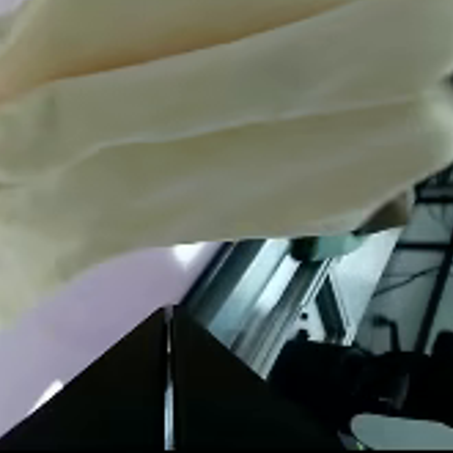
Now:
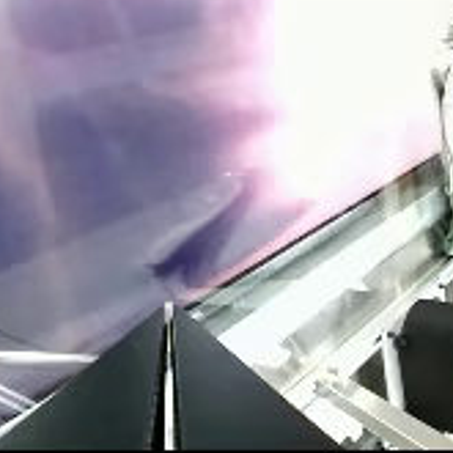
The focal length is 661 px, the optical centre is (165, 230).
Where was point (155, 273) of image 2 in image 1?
out of view
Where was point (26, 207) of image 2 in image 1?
out of view
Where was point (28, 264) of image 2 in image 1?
out of view
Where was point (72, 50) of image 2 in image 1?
out of view
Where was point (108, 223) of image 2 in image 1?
out of view
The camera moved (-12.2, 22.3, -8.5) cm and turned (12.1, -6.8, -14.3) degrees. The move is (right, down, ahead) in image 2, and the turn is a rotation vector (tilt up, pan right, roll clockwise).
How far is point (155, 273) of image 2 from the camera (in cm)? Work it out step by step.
Same point in image 1: out of view, so can't triangulate
Estimated depth: about 48.5 cm
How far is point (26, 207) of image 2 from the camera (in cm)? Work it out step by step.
Same point in image 1: out of view, so can't triangulate
Estimated depth: about 40.3 cm
